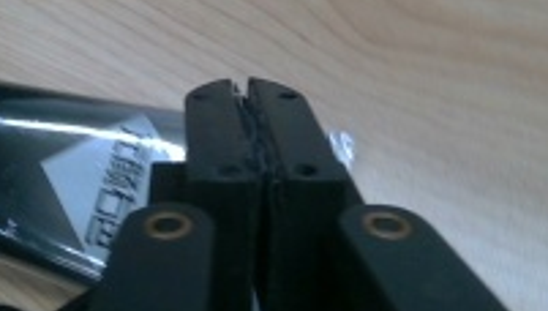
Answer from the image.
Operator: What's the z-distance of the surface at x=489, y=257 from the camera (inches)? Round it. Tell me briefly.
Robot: Looking through the camera, the surface at x=489, y=257 is about 6 in away.
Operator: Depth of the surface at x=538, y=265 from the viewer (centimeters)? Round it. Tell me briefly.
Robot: Looking through the camera, the surface at x=538, y=265 is about 16 cm away.
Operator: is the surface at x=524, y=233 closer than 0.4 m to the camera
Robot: yes
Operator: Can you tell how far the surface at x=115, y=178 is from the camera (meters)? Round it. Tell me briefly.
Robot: The range from the camera to the surface at x=115, y=178 is 0.14 m.
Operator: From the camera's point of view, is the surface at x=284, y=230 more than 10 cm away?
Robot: no
